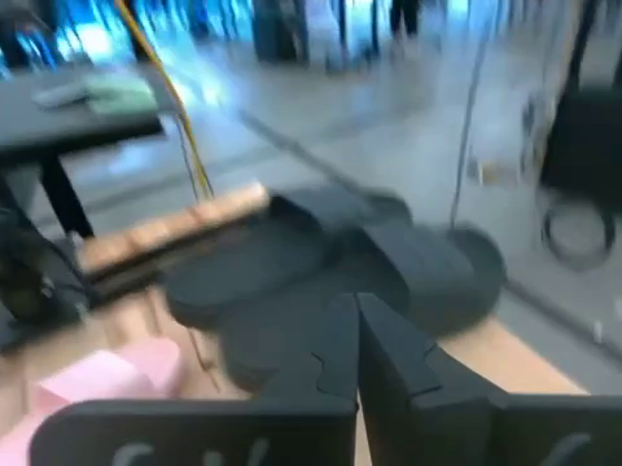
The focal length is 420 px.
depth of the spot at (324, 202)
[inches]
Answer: 15.0 in
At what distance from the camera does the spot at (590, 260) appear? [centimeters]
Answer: 170.6 cm
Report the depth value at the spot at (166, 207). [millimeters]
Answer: 2403 mm
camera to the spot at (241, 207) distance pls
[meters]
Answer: 0.751 m
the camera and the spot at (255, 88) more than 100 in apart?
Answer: yes
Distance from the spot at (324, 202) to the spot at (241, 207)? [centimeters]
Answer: 39.5 cm
